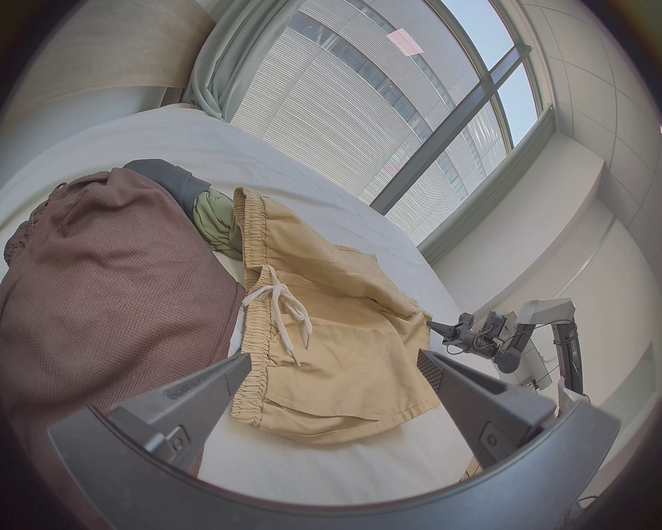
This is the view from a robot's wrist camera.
Compared with the surface at (256,132), the surface at (300,156) is farther from the lens by one hundred ninety-seven millimetres.
The surface at (198,324) is at a depth of one hundred thirty-one millimetres.
From the viewpoint of this photo, the surface at (421,238) is one thousand eight hundred eighty-four millimetres away.
Between the surface at (421,238) and the surface at (465,145), the distance is one thousand seventy-six millimetres.
The actual distance between the surface at (300,156) and the surface at (364,342) is close to one thousand two hundred forty-five millimetres.
